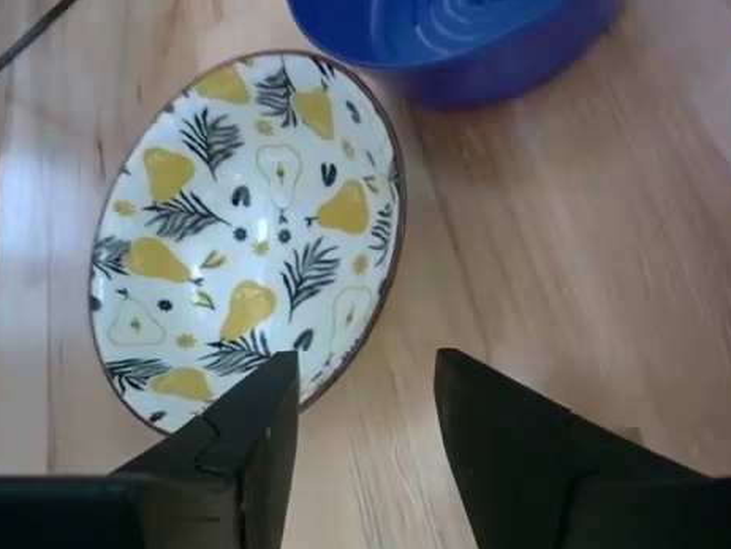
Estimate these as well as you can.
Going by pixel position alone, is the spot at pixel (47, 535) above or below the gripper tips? The spot at pixel (47, 535) appears below the gripper tips in the image.
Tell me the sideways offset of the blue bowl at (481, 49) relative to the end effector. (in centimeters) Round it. 3 cm right.
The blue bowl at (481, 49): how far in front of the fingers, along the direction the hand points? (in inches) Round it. 2 in forward.
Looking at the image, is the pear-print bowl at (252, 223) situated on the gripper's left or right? Left!
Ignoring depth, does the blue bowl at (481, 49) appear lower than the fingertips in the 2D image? No.
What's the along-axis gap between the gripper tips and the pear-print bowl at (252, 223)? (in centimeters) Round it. 10 cm or so.
